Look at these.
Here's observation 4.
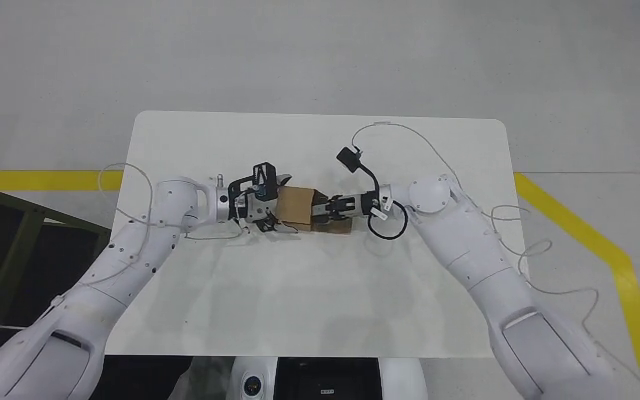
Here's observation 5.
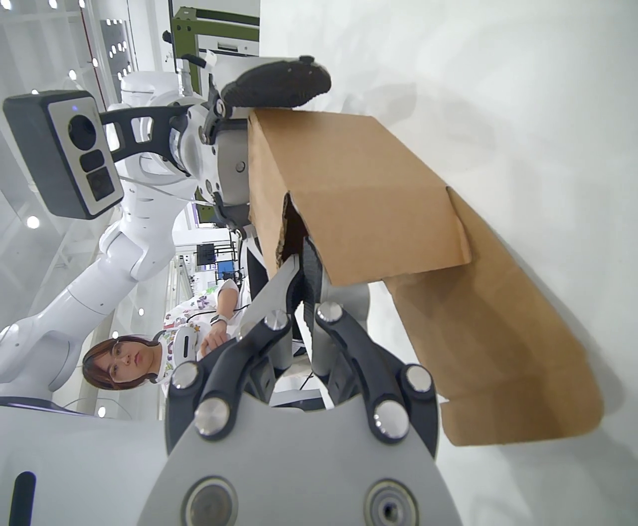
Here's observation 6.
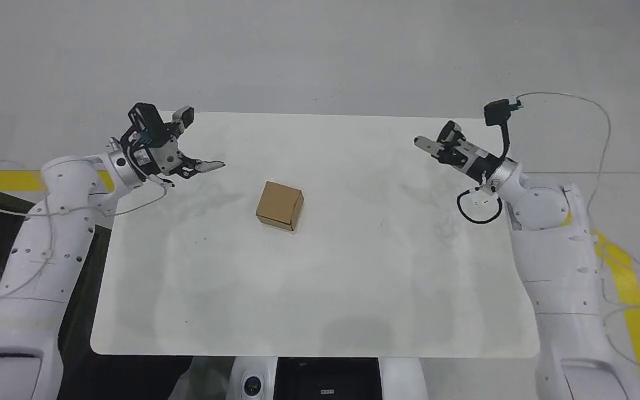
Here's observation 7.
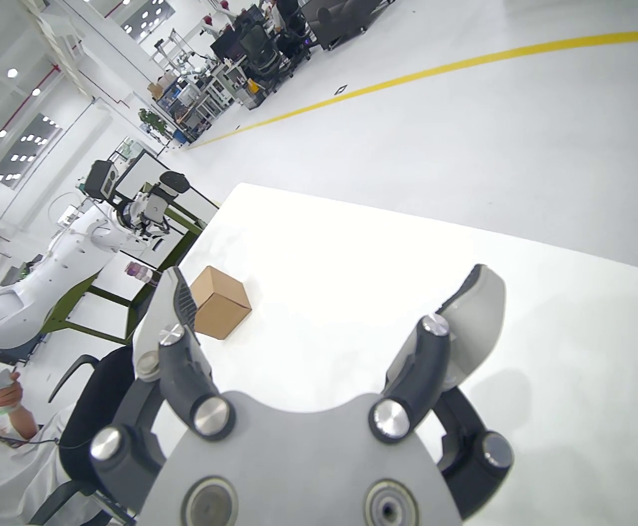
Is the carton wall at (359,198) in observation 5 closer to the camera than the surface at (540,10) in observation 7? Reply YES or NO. YES.
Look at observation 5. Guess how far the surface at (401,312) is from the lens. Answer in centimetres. 15.0 cm.
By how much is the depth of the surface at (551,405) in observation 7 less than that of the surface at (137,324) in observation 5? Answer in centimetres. 394.1 cm.
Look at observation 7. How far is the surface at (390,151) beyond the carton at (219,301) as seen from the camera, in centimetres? 88.4 cm.
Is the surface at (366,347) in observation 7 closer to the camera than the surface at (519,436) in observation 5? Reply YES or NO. NO.
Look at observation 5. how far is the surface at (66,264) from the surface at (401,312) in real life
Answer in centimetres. 567.6 cm.
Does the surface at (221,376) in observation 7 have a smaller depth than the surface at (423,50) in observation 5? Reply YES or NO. NO.
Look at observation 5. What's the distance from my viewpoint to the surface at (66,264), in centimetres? 373.1 cm.
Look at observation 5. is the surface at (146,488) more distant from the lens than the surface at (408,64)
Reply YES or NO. YES.
